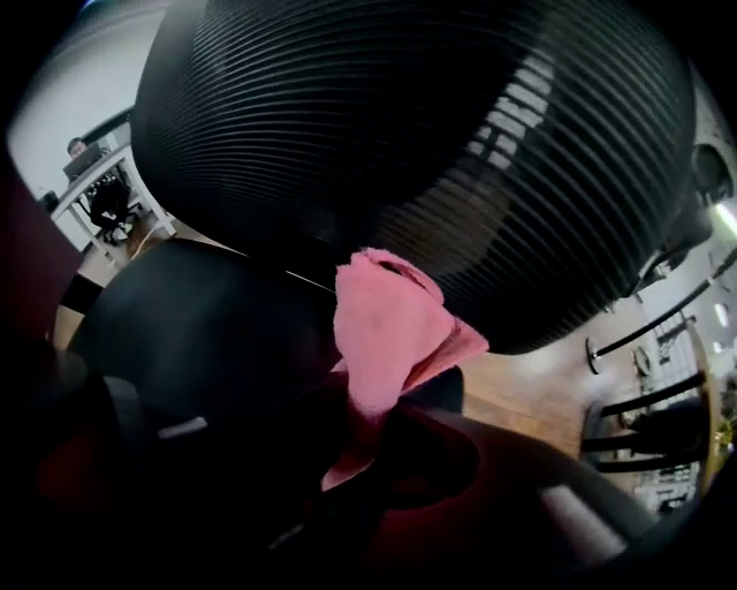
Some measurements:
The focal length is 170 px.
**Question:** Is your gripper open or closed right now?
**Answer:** It looks closed on the pink cloth.

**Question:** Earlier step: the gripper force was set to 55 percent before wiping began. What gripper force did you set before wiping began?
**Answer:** 55 percent

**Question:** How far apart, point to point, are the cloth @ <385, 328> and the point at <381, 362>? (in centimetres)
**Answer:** I get 1.9 centimetres.

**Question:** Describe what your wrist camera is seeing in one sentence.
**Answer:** A piece of pink fabric is held in front of a black office chair with a ribbed back, in a room with a wooden floor and a person sitting at a desk in the background.

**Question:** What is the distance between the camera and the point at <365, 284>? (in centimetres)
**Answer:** It's about 9.6 centimetres away.

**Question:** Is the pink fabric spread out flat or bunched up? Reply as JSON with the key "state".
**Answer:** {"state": "bunched up"}

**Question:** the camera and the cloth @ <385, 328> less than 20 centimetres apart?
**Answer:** Yes

